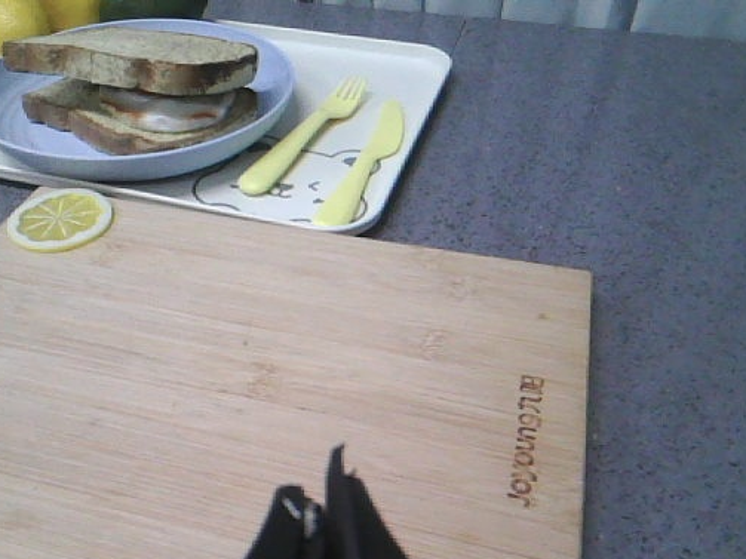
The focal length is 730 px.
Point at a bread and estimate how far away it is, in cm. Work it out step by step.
Pixel: (162, 63)
Edge pixels: (3, 46), (255, 72)
Apparent size = √((255 − 3)² + (72 − 46)²) = 253 px
Physical size ≈ 16.3 cm
Distance = focal length × physical size ÷ apparent size = 730 × 16.3 ÷ 253 = 47.0 cm
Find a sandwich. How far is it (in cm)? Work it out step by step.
Pixel: (137, 89)
Edge pixels: (37, 90), (249, 90)
Apparent size = 249 − 37 = 212 px
Physical size ≈ 15.0 cm
Distance = focal length × physical size ÷ apparent size = 730 × 15.0 ÷ 212 = 51.7 cm
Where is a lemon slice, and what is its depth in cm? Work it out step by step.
Pixel: (57, 221)
Edge pixels: (8, 220), (110, 220)
Apparent size = 110 − 8 = 102 px
Physical size ≈ 5.9 cm
Distance = focal length × physical size ÷ apparent size = 730 × 5.9 ÷ 102 = 42.2 cm
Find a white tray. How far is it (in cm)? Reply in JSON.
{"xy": [407, 73], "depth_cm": 58.8}
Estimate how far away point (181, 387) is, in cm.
33.4
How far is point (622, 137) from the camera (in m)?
0.519
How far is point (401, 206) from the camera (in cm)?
46.2
